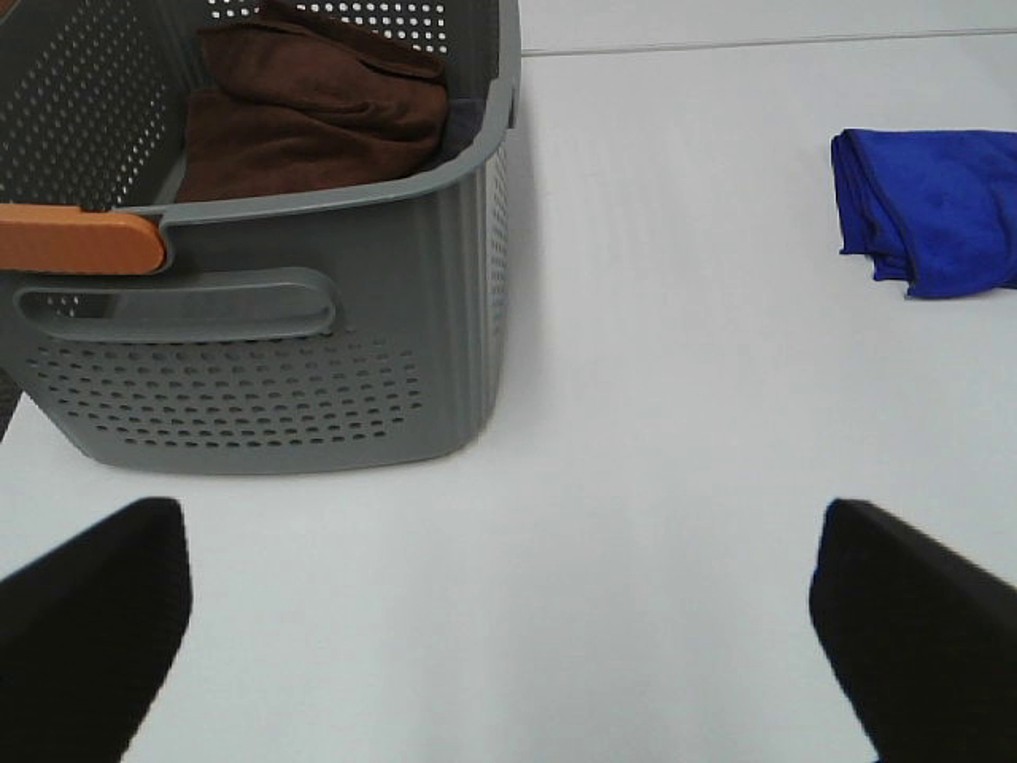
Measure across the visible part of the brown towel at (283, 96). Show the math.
Actual span ≈ 18.3 cm
Endpoints: (187, 105), (444, 82)
Span in the image = √((444 - 187)² + (105 - 82)²) = 258 px
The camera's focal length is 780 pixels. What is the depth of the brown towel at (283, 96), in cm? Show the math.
Depth = focal length × actual span / span in the image = 780 × 18.3 / 258 = 55.3 cm
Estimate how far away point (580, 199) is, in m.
0.542
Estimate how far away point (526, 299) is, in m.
0.486
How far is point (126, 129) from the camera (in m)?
0.504
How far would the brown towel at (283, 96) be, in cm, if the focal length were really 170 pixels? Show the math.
Depth = focal length × actual span / span in the image = 170 × 18.3 / 258 = 12.1 cm
